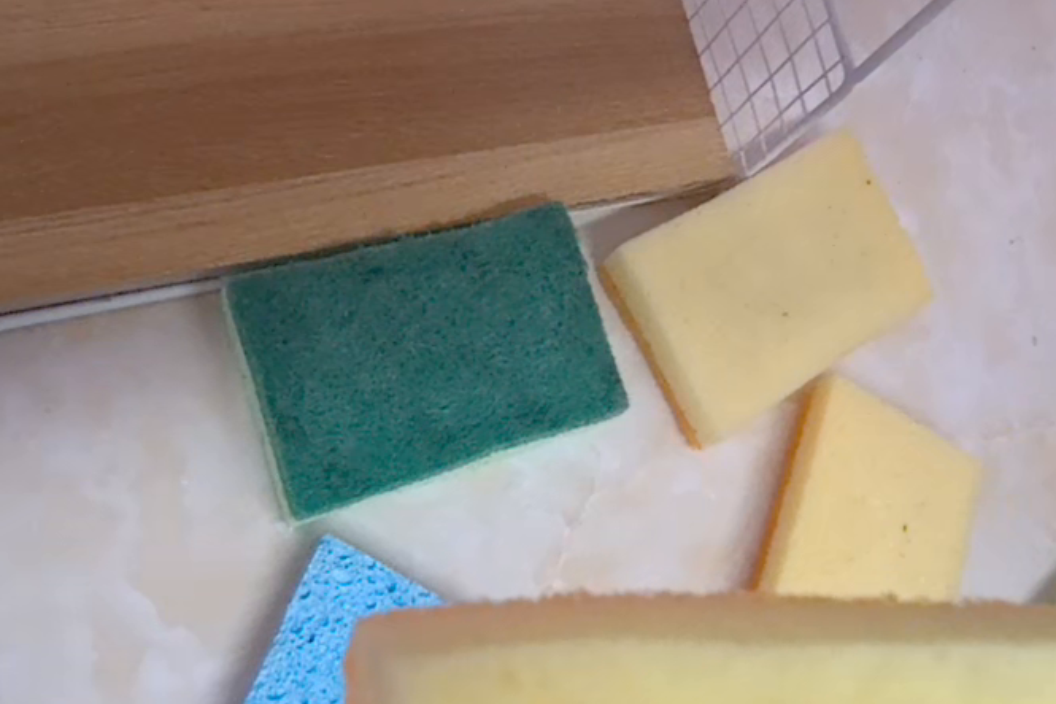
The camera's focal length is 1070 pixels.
Query: Measured side to side, is the green sponge located at (x=427, y=347) larger than 40 mm?
Result: yes
Query: The green sponge located at (x=427, y=347) — real length? Use a full sentence.
Result: From one end to the other, the green sponge located at (x=427, y=347) is roughly 113 mm.
Query: Can you tell how far the green sponge located at (x=427, y=347) is from the camera? Use a full sentence.
Result: Seen from the camera, the green sponge located at (x=427, y=347) lies at a depth of 327 mm.
